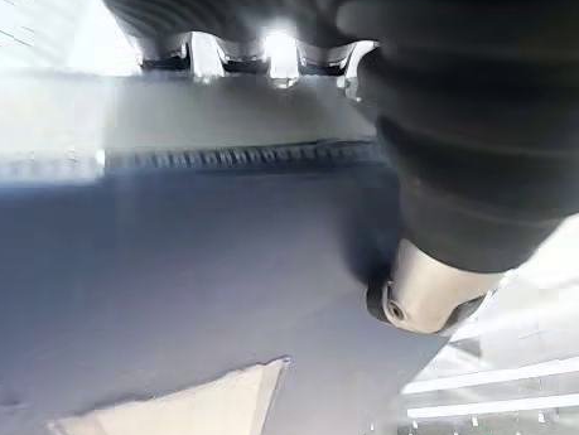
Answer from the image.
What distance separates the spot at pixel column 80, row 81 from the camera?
0.09 meters.
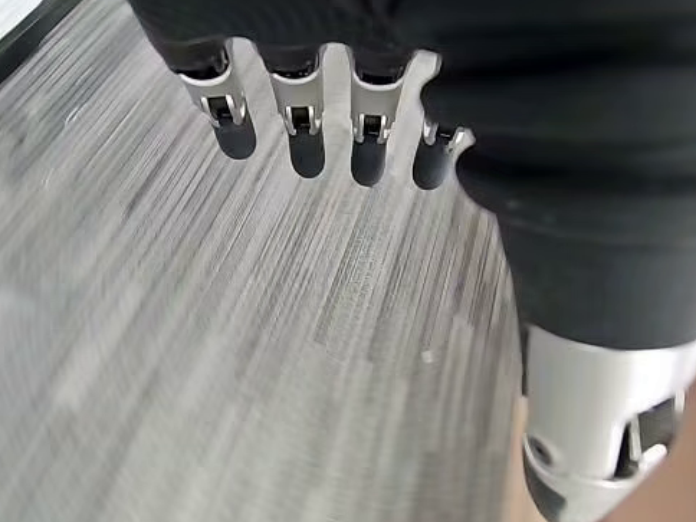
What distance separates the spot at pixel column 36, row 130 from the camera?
0.55 meters.
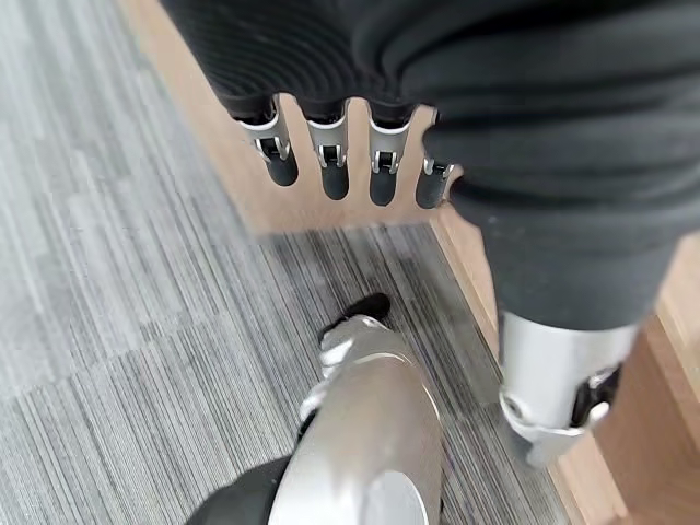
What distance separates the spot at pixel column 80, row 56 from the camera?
0.80 meters.
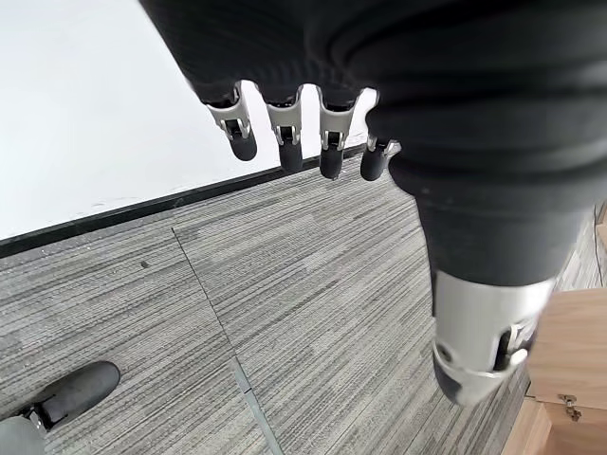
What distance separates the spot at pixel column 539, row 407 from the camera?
1.16 meters.
